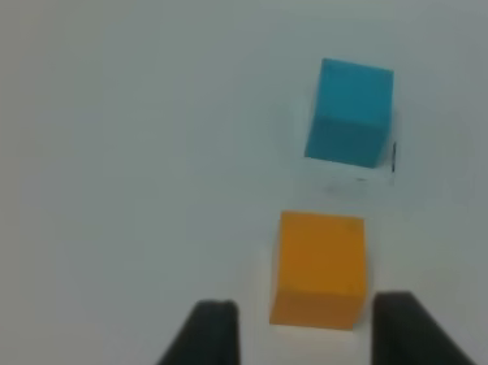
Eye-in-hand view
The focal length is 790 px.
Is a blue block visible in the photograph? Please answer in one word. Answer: Yes
What depth does the camera see the orange block at (320, 270) at? A rough figure will do. Answer: 350 millimeters
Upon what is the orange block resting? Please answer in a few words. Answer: On a pale, flat surface
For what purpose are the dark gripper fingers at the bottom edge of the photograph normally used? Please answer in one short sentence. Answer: They are normally used for grasping and holding objects.
